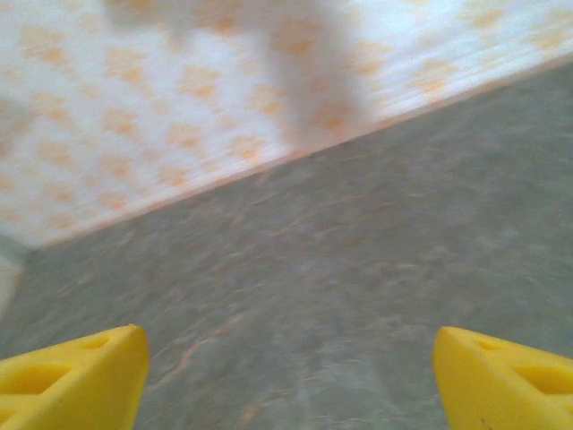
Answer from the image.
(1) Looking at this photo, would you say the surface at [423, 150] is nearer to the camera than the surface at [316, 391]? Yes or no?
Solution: No
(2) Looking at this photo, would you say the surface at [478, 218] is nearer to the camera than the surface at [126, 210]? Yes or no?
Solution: Yes
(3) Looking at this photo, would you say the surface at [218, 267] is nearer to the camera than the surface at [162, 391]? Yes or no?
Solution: No
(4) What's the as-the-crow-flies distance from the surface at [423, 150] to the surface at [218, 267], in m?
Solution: 0.312 m
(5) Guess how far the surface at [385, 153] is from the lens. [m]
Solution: 0.469 m
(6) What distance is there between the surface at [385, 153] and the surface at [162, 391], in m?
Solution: 0.404 m
